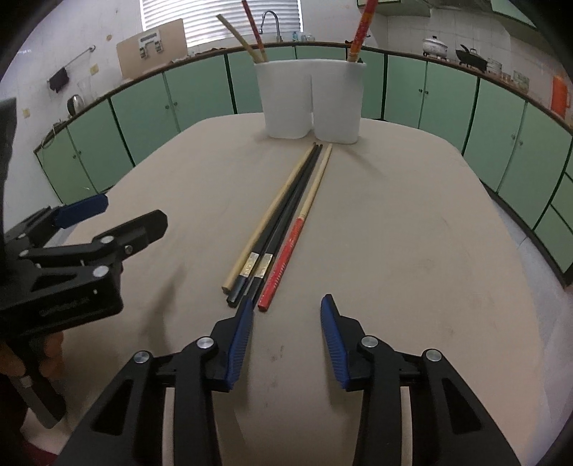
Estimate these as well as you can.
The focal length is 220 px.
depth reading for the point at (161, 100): 1.08 m
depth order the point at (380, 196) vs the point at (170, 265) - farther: the point at (380, 196)
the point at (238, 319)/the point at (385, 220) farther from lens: the point at (385, 220)
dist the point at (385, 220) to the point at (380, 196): 0.04 m
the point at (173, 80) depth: 1.01 m
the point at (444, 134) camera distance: 1.16 m
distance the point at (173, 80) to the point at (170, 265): 1.55 m
